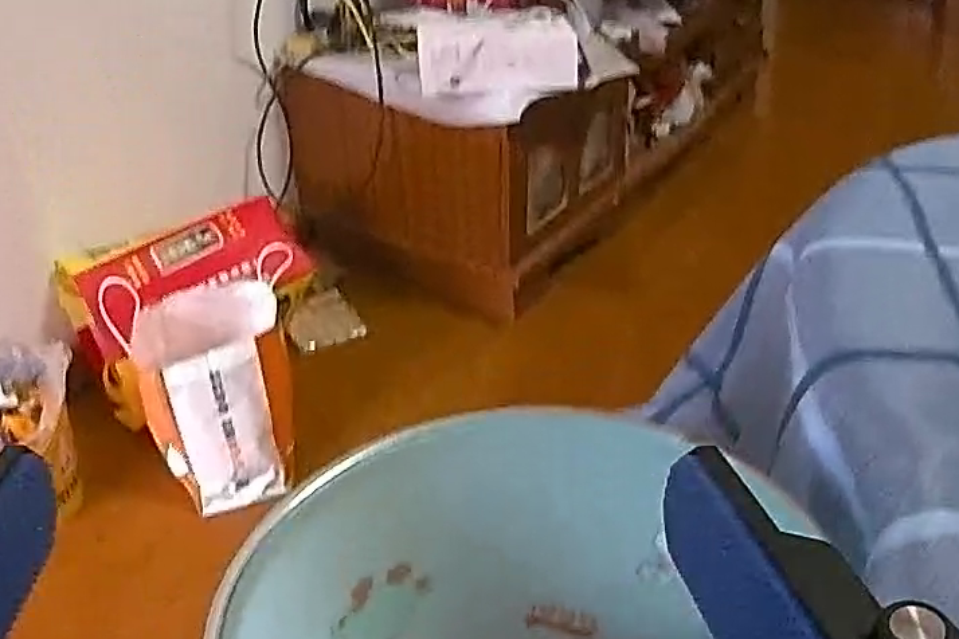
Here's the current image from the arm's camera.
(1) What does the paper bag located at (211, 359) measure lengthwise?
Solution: 30 cm.
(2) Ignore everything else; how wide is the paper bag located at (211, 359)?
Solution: 19 cm.
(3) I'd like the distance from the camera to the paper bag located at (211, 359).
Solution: 98 cm.
